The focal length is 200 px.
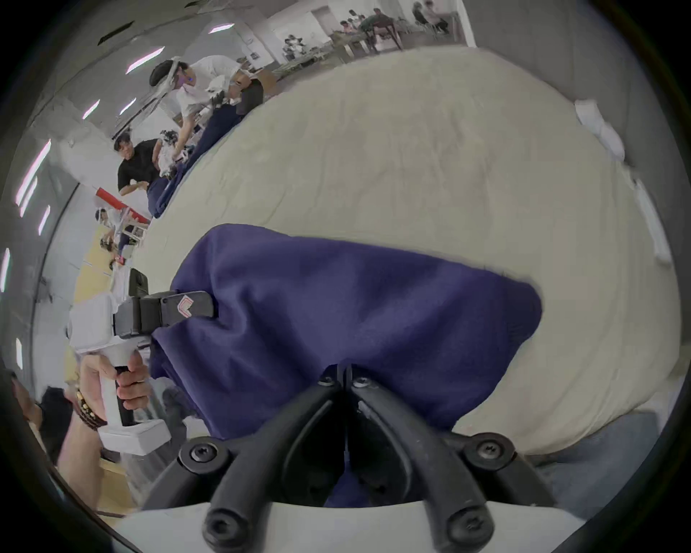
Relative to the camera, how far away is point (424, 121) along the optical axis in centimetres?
21.6

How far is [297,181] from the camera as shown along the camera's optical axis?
0.264 m

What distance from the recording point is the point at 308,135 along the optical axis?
0.317 meters

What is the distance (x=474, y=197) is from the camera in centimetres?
15.5

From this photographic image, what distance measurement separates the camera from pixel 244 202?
1.003 ft

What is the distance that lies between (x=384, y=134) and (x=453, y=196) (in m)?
0.146

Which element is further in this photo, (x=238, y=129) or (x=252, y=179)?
(x=238, y=129)

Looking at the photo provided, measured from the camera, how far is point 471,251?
142 millimetres

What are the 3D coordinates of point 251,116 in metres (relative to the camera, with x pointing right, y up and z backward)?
(-0.422, 0.722, -0.671)

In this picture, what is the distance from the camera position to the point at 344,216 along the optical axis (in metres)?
0.204

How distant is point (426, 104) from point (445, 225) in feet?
0.799

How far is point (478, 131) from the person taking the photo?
17.7 cm

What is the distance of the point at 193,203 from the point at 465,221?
2.113ft

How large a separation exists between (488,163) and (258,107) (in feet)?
3.539

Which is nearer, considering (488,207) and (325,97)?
(488,207)

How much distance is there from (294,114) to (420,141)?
40.0cm

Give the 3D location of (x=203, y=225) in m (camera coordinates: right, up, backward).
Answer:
(-0.296, 0.108, -0.354)

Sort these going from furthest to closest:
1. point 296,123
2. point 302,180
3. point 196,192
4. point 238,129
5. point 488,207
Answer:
point 238,129
point 196,192
point 296,123
point 302,180
point 488,207

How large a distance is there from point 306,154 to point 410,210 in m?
0.213

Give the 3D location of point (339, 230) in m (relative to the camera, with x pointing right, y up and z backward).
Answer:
(-0.006, 0.046, -0.200)

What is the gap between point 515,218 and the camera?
0.133m

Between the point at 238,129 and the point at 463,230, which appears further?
the point at 238,129

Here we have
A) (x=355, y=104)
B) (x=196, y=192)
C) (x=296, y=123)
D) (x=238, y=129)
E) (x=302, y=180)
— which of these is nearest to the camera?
(x=302, y=180)
